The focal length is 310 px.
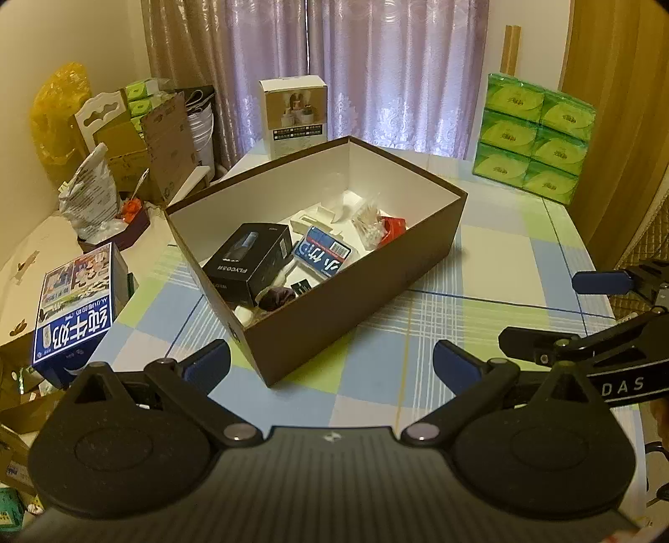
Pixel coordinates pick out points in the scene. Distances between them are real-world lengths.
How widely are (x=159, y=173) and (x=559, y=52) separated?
4.564 feet

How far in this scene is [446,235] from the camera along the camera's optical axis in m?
0.427

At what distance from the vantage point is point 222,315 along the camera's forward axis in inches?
12.98

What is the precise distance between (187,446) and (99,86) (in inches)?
76.76

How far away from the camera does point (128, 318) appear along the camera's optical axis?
38.4 cm

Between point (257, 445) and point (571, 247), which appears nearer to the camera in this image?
point (257, 445)

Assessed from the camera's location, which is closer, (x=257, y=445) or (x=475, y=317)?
(x=257, y=445)

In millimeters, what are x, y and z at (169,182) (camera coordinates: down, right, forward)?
(-352, -690, 1152)

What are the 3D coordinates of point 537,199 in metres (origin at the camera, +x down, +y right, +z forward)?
(-0.158, 0.481, 0.611)

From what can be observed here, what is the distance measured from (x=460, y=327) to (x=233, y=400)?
0.978ft

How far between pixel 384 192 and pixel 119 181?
42.69 inches

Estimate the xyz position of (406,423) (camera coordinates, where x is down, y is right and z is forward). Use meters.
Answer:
(0.168, 0.078, 0.298)

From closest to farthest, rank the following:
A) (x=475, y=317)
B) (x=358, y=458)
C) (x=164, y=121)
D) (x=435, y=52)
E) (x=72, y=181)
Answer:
1. (x=358, y=458)
2. (x=475, y=317)
3. (x=72, y=181)
4. (x=164, y=121)
5. (x=435, y=52)

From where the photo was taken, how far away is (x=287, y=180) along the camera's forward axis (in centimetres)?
49.7

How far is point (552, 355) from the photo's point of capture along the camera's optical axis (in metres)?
0.125

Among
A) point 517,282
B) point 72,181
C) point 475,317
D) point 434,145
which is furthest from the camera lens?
point 434,145

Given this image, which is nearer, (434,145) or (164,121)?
(164,121)

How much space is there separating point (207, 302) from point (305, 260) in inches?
6.01

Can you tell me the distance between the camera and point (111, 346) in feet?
1.138

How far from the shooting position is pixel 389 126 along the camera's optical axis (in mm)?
1493

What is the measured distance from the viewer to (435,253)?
1.429 ft

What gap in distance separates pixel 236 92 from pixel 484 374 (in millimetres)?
1774

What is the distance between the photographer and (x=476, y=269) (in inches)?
18.08
